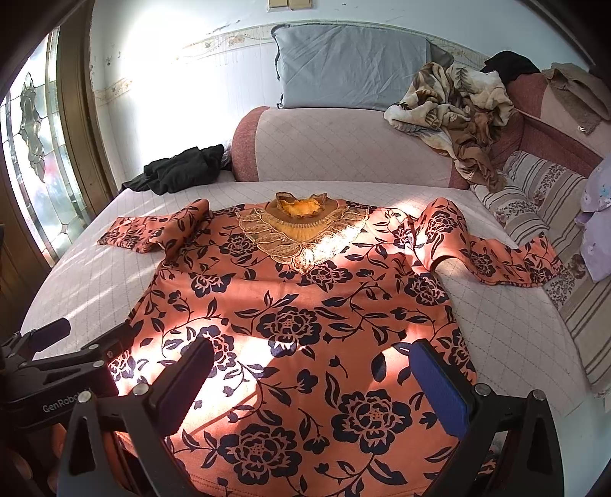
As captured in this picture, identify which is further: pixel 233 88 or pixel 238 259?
pixel 233 88

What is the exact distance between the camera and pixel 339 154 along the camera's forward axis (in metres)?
0.63

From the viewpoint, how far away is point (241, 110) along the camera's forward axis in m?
0.78

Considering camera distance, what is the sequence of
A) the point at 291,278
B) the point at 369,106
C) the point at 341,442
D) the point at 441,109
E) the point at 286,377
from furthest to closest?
the point at 369,106 → the point at 441,109 → the point at 291,278 → the point at 286,377 → the point at 341,442

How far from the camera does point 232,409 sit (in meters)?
0.20

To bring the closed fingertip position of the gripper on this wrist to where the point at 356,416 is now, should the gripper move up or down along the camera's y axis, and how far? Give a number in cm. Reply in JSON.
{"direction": "down", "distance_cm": 10.4}

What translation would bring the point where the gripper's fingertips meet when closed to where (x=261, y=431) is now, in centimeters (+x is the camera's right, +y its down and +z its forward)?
(-4.8, 11.8, 5.3)

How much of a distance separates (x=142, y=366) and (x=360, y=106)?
0.87 metres

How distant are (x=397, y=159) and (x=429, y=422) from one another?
67.5 centimetres

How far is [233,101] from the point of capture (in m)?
0.75

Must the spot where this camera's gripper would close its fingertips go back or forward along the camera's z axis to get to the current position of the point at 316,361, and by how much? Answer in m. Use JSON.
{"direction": "forward", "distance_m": 0.108}

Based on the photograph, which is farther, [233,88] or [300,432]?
[233,88]

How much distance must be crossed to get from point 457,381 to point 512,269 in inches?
16.94

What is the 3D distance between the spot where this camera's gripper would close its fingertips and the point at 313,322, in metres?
0.15

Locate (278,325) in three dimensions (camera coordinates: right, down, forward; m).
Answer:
(-0.038, 0.066, 0.269)

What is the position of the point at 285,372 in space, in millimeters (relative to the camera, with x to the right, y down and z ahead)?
(-27, 107, 227)

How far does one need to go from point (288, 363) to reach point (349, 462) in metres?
0.12

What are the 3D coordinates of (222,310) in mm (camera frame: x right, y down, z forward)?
(-114, 53, 286)

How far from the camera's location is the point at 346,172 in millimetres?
654

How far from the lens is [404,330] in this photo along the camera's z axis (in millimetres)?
261

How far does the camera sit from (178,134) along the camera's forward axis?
2.735 ft

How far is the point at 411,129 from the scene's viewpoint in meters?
0.57

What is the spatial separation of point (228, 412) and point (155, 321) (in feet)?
0.56

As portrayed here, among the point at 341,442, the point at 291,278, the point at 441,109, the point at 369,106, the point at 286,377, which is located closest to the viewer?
the point at 341,442

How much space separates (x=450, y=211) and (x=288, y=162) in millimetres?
477

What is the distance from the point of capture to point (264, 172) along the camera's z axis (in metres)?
0.67
